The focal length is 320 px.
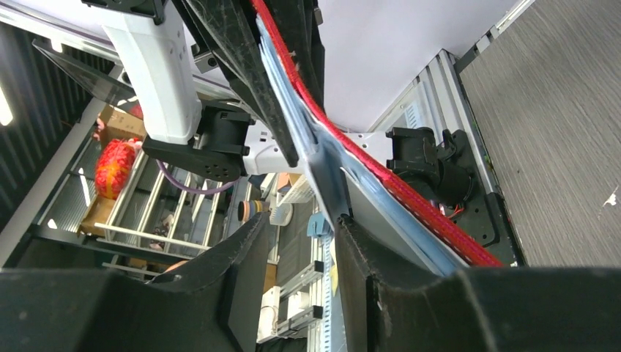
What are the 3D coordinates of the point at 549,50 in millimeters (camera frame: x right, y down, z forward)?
(325, -172, 419)

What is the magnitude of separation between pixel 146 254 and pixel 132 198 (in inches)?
27.41

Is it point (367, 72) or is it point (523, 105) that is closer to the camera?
point (523, 105)

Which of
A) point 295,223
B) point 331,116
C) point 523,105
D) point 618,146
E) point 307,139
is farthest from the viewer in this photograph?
point 295,223

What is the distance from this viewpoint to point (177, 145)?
39.8cm

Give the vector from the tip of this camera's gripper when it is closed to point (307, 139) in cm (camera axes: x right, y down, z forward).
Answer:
(0.3, -3.3, -3.1)

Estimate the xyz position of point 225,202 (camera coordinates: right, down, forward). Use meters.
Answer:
(-1.051, 0.298, 4.131)

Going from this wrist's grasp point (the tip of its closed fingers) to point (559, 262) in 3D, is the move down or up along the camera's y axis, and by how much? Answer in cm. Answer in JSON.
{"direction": "down", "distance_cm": 7.0}

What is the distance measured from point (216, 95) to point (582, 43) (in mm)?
607

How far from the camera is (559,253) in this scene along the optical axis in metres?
0.340

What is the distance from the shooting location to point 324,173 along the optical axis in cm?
12.3

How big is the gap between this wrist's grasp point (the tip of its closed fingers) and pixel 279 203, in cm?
92.9

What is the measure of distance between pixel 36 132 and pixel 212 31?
4.222m

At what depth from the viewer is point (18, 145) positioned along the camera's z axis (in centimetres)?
306.7

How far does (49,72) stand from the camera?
3.173m

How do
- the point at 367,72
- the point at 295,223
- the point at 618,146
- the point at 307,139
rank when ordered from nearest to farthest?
the point at 307,139 → the point at 618,146 → the point at 367,72 → the point at 295,223

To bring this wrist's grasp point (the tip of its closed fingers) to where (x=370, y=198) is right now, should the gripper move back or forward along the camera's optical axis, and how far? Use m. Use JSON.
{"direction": "back", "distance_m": 0.038}

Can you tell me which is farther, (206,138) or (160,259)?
(160,259)

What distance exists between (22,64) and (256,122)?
140.27 inches

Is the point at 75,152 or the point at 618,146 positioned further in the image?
the point at 75,152

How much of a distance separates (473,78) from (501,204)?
0.236m

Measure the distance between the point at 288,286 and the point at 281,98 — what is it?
941 millimetres

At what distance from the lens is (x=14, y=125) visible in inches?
115.86

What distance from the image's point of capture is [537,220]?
37.0 centimetres

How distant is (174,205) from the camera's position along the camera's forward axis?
392.7 cm

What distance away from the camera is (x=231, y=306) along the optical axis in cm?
7.3

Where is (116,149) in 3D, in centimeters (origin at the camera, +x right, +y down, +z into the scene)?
(-218.4, -34.2, 360.4)
